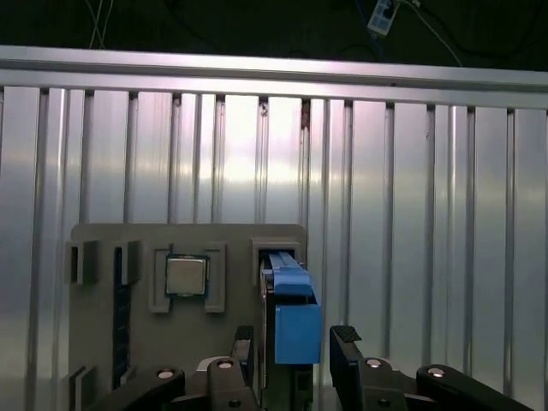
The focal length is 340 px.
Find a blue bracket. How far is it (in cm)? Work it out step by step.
Position in the image: (297, 327)
Edges: (276, 309), (320, 306)
Apparent span = √((320 - 276)² + (309 - 306)²) = 44 px
Actual span ≈ 2.0 cm
Distance = focal length · actual span / apparent span = 340 · 2.0 / 44 = 15.5 cm
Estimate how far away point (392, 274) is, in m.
0.317
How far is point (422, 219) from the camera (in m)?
0.321
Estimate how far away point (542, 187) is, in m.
0.327
